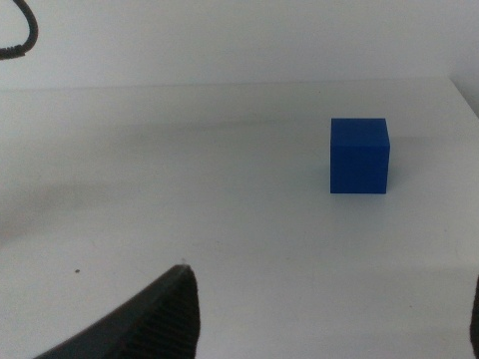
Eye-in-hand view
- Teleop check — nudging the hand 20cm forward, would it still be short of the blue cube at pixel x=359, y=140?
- Yes
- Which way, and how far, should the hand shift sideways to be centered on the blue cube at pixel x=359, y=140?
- That's 3.3cm right.
